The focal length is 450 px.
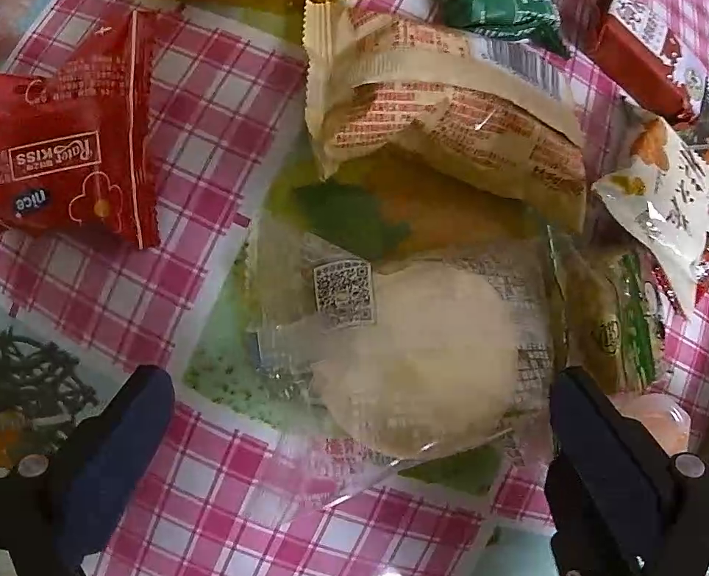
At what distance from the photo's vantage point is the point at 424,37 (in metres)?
0.113

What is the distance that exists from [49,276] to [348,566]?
0.147 metres

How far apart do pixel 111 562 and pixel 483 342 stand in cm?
15.3

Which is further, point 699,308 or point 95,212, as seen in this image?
point 699,308

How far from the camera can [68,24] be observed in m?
0.137

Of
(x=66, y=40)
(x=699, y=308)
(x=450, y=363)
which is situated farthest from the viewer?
(x=699, y=308)

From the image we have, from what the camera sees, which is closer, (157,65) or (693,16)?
(157,65)

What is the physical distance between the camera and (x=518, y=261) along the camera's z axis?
5.01 inches

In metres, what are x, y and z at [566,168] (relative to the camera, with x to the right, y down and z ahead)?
(0.067, -0.036, 0.126)

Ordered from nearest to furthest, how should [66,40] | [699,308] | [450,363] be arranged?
[450,363] → [66,40] → [699,308]

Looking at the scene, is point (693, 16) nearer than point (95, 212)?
No

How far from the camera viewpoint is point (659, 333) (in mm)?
136

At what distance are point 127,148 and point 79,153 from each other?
1.7 centimetres

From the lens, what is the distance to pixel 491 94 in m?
0.113

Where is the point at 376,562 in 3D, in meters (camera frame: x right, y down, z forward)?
(0.008, 0.101, 0.143)

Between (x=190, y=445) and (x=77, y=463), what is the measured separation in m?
0.073

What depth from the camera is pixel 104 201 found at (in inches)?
4.55

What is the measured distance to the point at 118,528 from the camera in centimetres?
13.0

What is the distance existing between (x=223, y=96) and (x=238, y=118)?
11mm

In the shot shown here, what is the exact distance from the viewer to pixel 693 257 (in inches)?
5.70

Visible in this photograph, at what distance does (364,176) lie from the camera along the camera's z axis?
0.151 meters

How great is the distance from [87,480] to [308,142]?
0.123m

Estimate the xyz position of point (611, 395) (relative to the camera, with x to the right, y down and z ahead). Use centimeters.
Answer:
(8.2, 3.6, 12.5)
